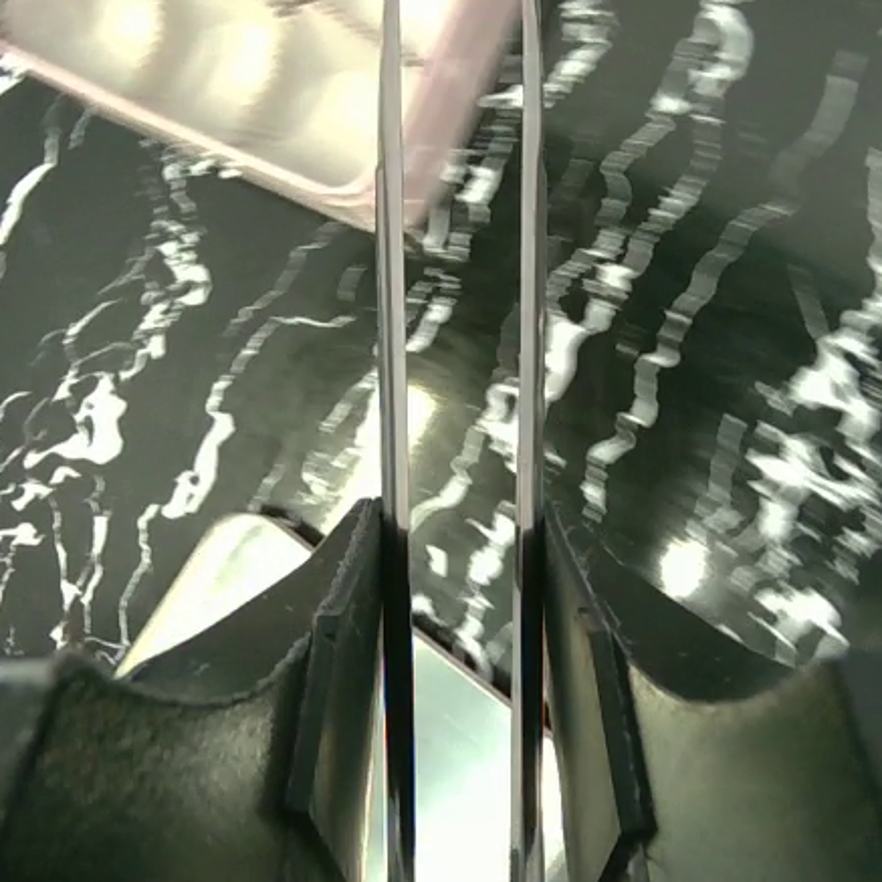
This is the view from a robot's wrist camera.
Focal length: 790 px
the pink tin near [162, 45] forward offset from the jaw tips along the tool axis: 22.9 cm
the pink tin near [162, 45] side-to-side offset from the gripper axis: 11.9 cm to the left
